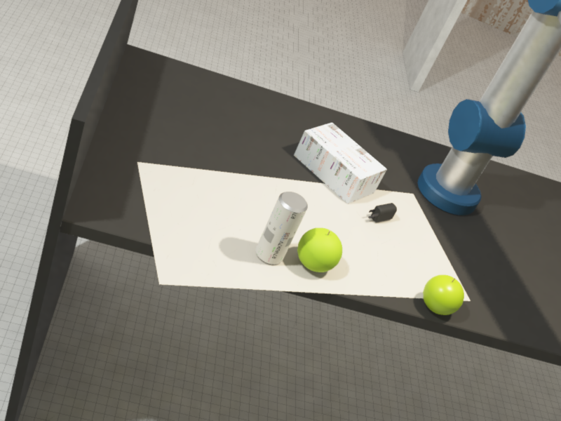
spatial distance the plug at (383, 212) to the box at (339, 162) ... 0.13 metres
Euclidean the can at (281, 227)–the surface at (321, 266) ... 0.11 metres
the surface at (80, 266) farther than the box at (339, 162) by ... 0.59 metres
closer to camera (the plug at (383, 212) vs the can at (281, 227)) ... the can
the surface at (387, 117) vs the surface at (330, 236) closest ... the surface at (330, 236)
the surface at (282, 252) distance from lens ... 1.41 metres
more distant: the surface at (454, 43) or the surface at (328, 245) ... the surface at (454, 43)
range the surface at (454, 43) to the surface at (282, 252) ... 3.24 metres
